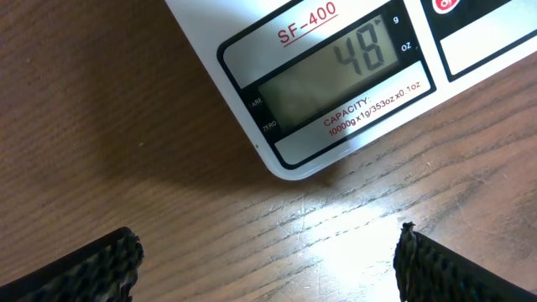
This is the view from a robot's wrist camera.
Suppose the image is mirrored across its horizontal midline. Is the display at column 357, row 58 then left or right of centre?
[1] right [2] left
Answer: 1
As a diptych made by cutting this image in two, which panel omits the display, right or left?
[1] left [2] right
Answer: 1
